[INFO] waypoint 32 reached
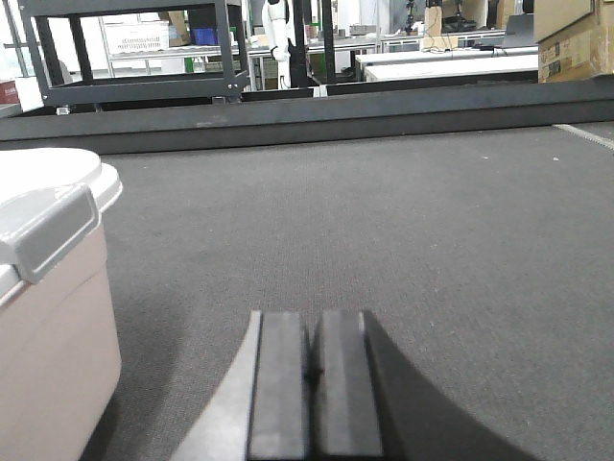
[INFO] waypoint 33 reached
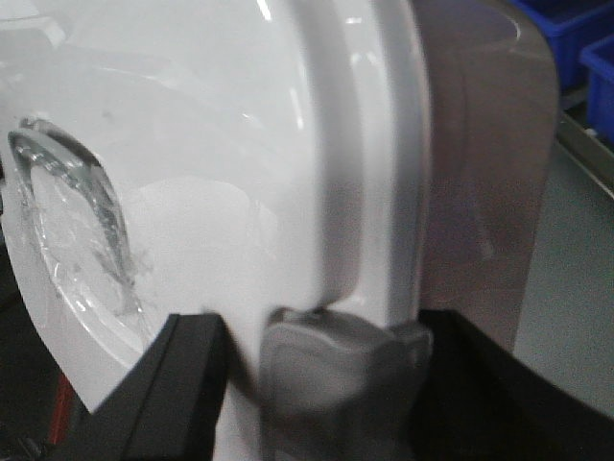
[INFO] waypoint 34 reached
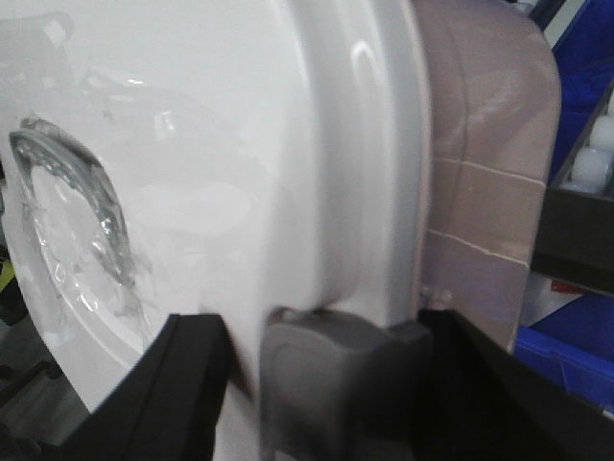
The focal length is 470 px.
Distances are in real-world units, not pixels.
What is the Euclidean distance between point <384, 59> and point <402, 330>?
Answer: Roughly 47 millimetres.
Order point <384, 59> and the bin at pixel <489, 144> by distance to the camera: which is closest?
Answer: Point <384, 59>.
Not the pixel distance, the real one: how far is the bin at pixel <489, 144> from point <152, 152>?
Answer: Roughly 77 millimetres.
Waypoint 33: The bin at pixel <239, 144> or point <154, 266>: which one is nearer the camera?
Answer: The bin at pixel <239, 144>.
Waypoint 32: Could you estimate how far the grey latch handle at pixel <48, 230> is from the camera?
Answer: Roughly 200 millimetres.
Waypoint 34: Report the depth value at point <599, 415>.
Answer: Roughly 69 millimetres.
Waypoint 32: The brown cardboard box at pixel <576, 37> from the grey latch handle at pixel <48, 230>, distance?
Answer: Roughly 972 millimetres.
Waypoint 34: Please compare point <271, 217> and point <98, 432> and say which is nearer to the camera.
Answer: Point <98, 432>.
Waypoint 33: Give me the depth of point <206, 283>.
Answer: Roughly 113 millimetres.
